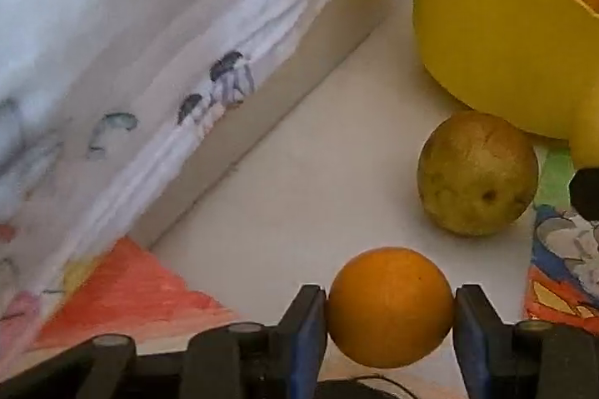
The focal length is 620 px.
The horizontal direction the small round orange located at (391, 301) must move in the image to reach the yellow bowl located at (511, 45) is right.
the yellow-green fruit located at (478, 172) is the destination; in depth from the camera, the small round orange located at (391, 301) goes farther
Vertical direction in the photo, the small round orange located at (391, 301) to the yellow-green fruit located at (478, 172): up.
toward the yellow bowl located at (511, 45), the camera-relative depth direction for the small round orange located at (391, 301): farther
